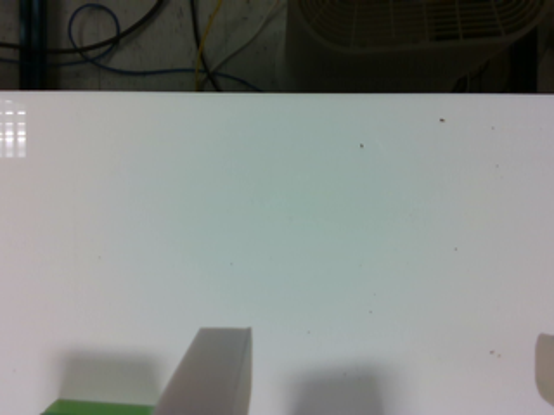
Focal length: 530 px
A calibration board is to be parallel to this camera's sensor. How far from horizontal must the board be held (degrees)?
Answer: 1 deg
